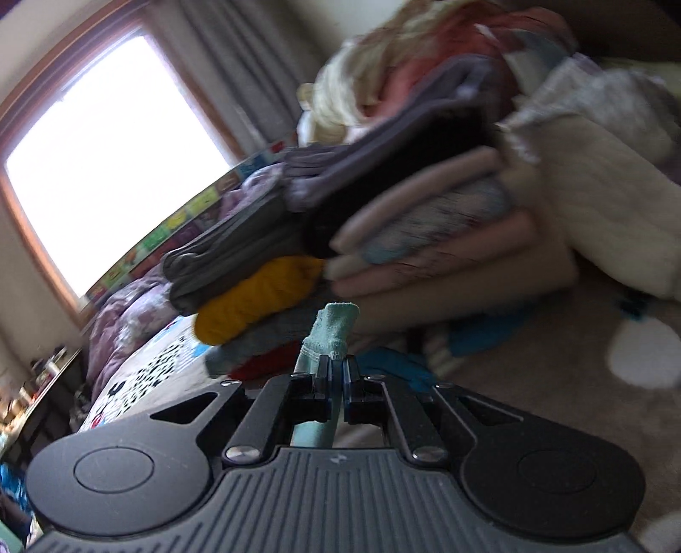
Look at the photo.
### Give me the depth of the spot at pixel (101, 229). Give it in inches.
Around 58.6 in

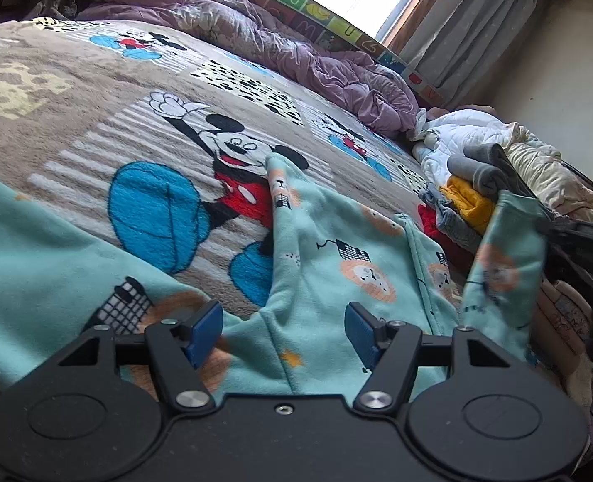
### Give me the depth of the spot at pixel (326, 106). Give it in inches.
Around 41.5 in

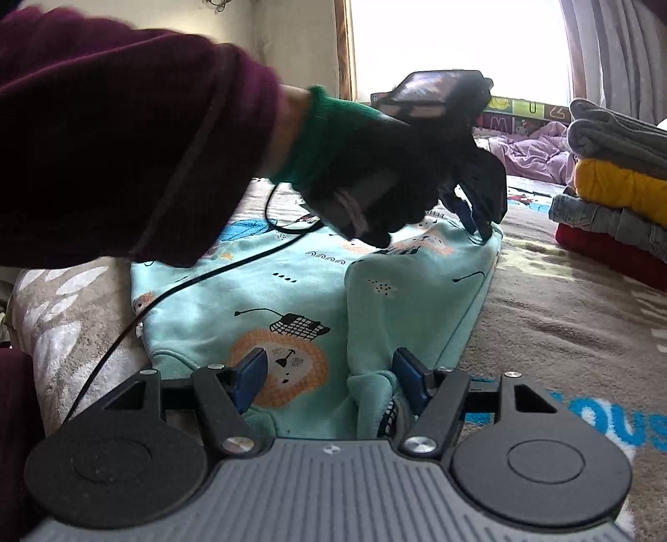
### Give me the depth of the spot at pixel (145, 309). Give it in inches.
Around 8.1 in

